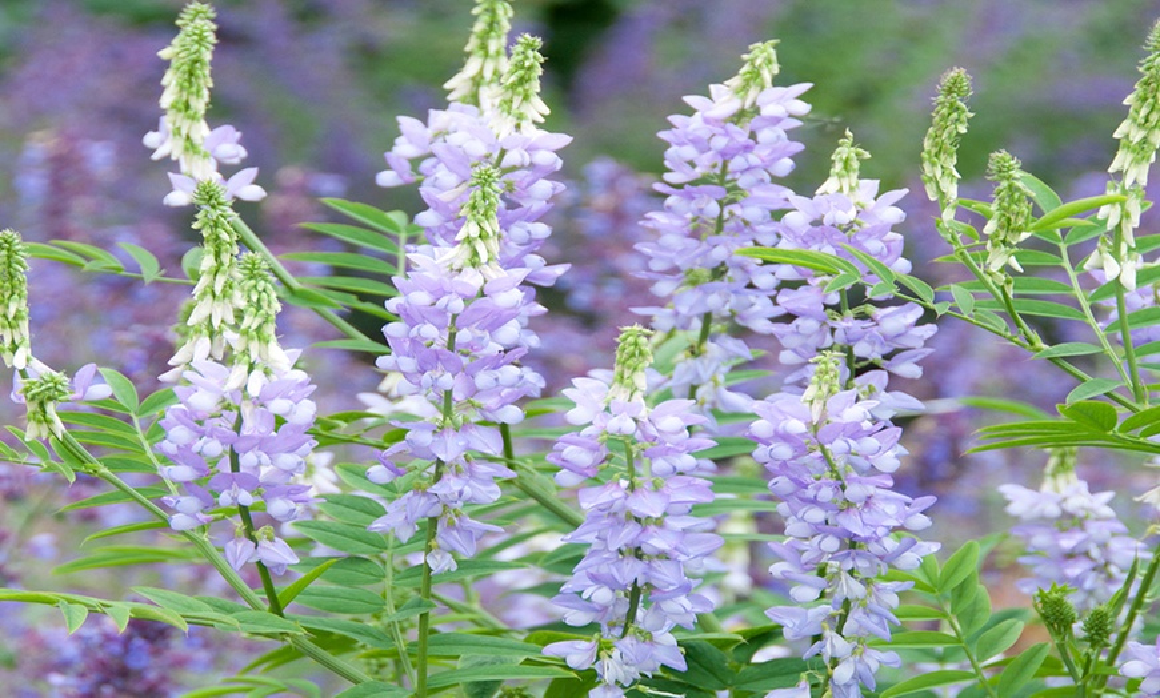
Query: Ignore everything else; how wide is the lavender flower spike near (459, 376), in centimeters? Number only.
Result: 5.6
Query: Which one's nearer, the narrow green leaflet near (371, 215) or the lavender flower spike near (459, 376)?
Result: lavender flower spike
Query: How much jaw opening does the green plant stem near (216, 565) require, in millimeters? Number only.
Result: 5
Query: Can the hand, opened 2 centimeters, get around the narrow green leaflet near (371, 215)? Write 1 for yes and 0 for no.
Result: 1
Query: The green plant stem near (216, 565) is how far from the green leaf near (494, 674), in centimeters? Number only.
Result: 10.5
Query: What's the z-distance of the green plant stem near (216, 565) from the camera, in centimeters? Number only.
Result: 70.0
